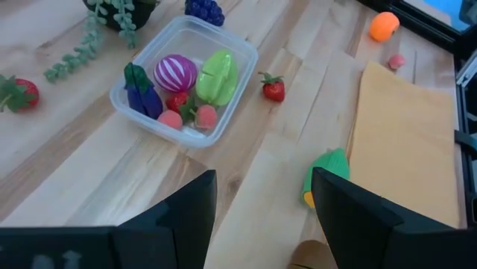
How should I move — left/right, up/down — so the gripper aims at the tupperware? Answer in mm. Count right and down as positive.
-81, -70

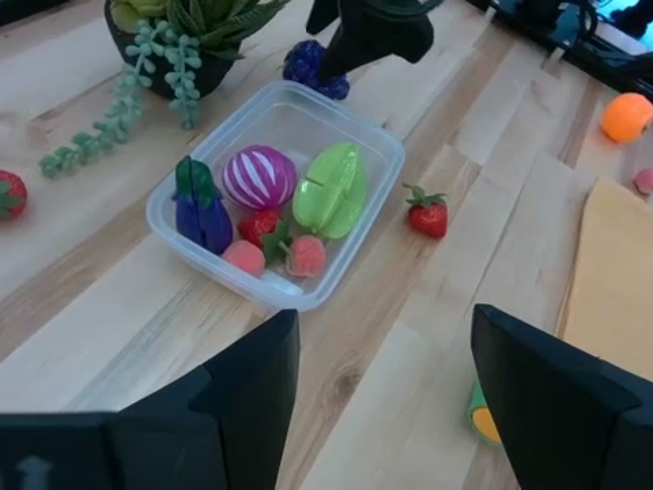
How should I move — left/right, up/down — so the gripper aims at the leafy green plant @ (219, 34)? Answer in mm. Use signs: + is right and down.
-100, -93

